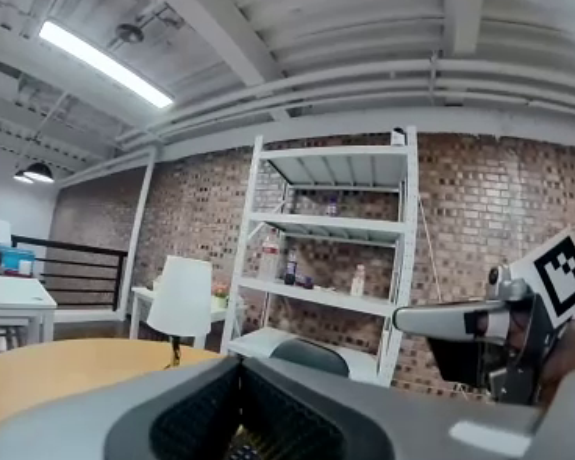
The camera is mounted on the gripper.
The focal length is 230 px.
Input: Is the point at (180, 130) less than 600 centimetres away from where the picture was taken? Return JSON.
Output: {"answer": true}
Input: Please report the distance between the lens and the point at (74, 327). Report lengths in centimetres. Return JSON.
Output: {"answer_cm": 186.2}
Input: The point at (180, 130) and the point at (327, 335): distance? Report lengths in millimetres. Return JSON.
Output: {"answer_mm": 2641}
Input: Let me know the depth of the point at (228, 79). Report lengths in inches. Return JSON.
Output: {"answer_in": 85.3}
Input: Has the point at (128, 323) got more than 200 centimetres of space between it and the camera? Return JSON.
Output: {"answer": true}
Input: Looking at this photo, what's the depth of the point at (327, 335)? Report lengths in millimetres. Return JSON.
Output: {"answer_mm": 1788}
